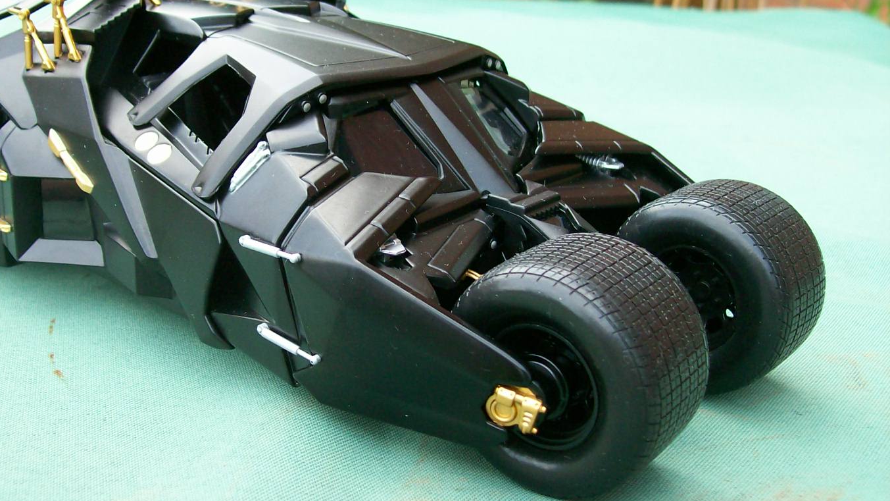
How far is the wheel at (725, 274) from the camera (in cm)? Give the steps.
Edges: (683, 186), (783, 362)
Real span ≈ 5.2 cm
Span in pixels = √((783 - 683)² + (362 - 186)²) = 202 px
Focal length ≈ 1090 px
Depth = focal length · real span / span in pixels = 1090 · 5.2 / 202 = 28.1 cm
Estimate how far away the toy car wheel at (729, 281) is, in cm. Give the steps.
Edges: (685, 185), (783, 361)
Real span ≈ 5.2 cm
Span in pixels = √((783 - 685)² + (361 - 185)²) = 201 px
Depth = focal length · real span / span in pixels = 1090 · 5.2 / 201 = 28.2 cm
